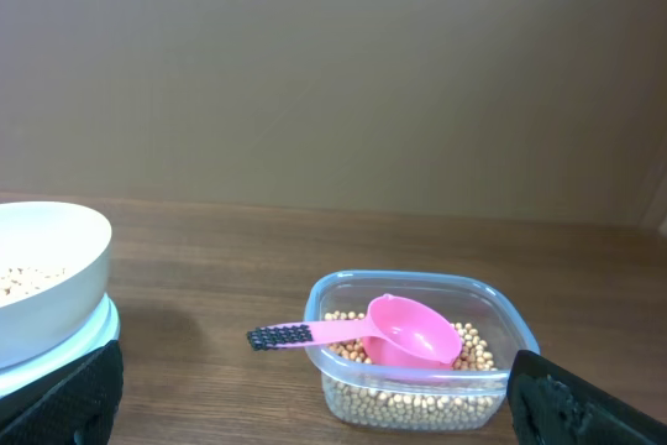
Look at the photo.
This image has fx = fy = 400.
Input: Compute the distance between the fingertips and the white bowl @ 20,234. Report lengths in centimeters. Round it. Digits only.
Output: 38
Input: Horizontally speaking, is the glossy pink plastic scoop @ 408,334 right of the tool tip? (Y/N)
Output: Y.
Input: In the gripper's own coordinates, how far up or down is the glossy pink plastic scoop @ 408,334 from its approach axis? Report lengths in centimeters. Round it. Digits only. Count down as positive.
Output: 14
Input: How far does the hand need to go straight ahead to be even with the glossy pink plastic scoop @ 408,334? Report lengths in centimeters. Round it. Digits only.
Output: 18
